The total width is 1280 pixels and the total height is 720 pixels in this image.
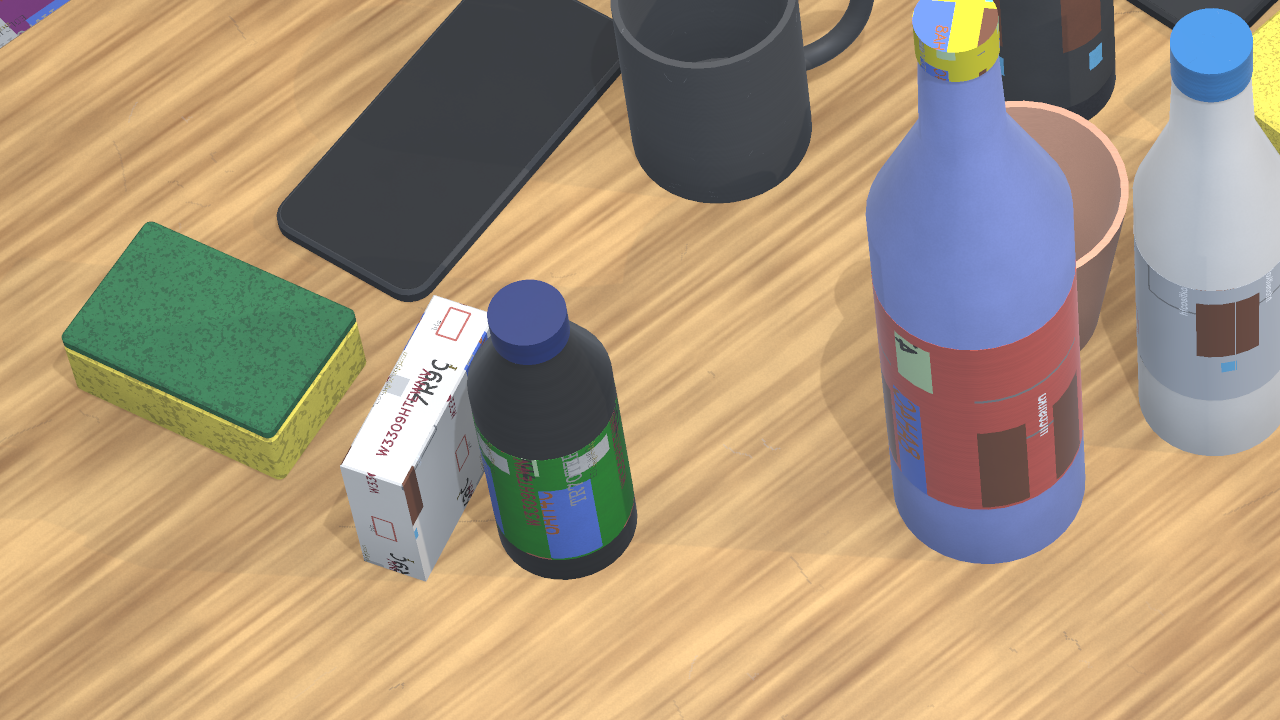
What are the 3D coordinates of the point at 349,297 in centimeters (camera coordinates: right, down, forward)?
(-11.9, -2.6, 218.8)

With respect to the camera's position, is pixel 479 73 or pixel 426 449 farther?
pixel 479 73

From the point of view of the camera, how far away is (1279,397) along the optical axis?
6.871 ft

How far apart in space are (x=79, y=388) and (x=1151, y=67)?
1.516 ft

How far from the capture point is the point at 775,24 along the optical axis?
2196 mm

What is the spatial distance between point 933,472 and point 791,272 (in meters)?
0.161

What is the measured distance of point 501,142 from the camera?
2.214 m

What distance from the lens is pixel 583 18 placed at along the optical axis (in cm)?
224.6

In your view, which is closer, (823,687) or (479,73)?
(823,687)

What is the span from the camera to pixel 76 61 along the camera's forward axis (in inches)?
89.35

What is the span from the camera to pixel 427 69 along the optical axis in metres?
2.239

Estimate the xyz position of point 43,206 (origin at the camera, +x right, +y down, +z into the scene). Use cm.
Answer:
(-24.9, -6.4, 222.8)

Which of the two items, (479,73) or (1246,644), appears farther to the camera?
(479,73)

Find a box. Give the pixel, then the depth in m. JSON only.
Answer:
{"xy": [419, 445], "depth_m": 2.058}

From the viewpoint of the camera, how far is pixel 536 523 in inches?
81.46

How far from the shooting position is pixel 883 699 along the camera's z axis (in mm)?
2058

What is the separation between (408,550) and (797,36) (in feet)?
0.863

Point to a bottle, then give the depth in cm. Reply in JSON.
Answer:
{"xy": [976, 307], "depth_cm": 194.1}

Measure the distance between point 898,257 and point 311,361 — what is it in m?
0.295
